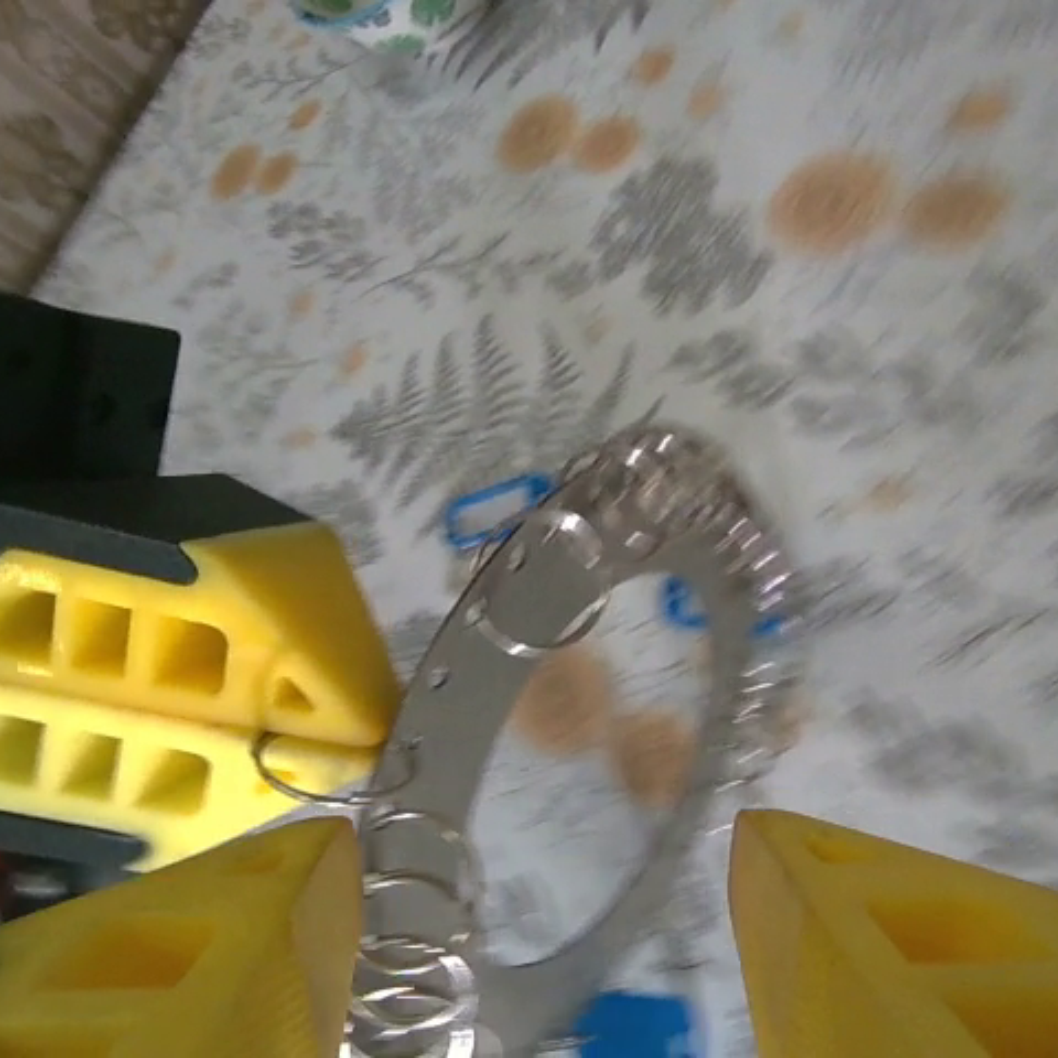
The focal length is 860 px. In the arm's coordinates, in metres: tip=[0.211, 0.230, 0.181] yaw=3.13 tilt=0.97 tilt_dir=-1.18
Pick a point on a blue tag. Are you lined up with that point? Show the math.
Blue tag: at (624, 1023)
Spot straight below the gripper: (857, 884)
Offset right in the image ≈ -0.065 m
Offset up in the image ≈ -0.034 m
Image right, in the arm's axes = (cos(yaw), sin(yaw)) = (cos(3.13), sin(3.13)) = (-1.000, 0.012)
Image up, in the arm's axes = (-sin(yaw), cos(yaw)) = (-0.012, -1.000)
Move = offset right × image right + offset up × image up = -0.065 × (-1.000, 0.012) + (-0.034) × (-0.012, -1.000) = (0.065, 0.033) m
Goal = tip + move = (0.211, 0.230) + (0.065, 0.033) = (0.276, 0.263) m
Distance to move = √(0.065² + 0.033²) = 0.073 m
Lined up (within 0.02 m)? 0.073 ≥ 0.02, so no
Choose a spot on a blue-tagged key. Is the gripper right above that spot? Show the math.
Blue-tagged key: at (477, 516)
Spot straight below the gripper: (857, 884)
Offset right in the image ≈ -0.117 m
Offset up in the image ≈ 0.134 m
Image right, in the arm's axes = (cos(yaw), sin(yaw)) = (cos(3.13), sin(3.13)) = (-1.000, 0.012)
Image up, in the arm's axes = (-sin(yaw), cos(yaw)) = (-0.012, -1.000)
Move = offset right × image right + offset up × image up = -0.117 × (-1.000, 0.012) + 0.134 × (-0.012, -1.000) = (0.115, -0.135) m
Goal = tip + move = (0.211, 0.230) + (0.115, -0.135) = (0.326, 0.095) m
Distance to move = √(0.115² + (-0.135)²) = 0.177 m
Lined up (within 0.02 m)? 0.177 ≥ 0.02, so no
